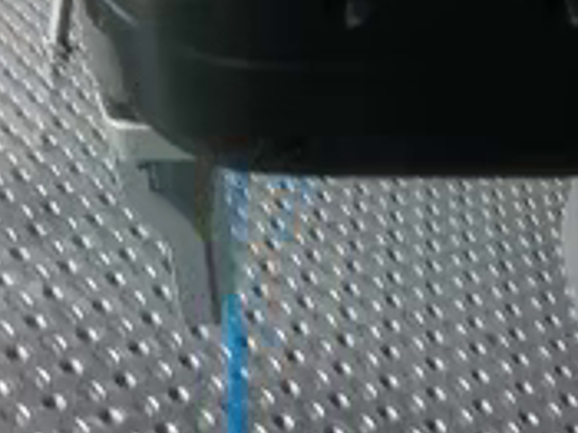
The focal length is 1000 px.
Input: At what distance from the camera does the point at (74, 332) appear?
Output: 38.6cm.
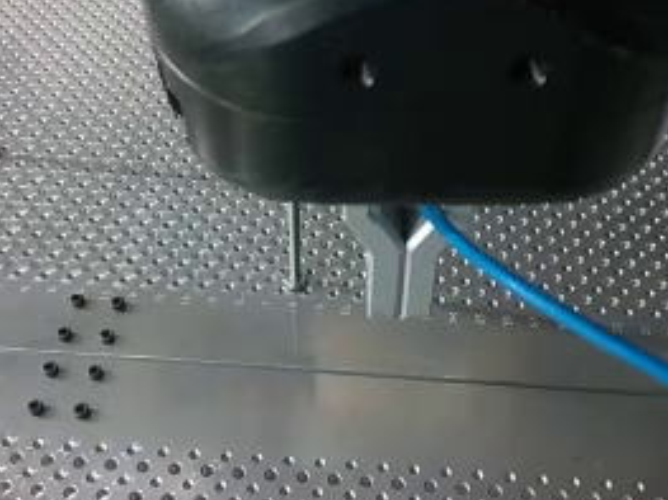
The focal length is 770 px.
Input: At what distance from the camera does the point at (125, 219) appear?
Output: 63.2cm.
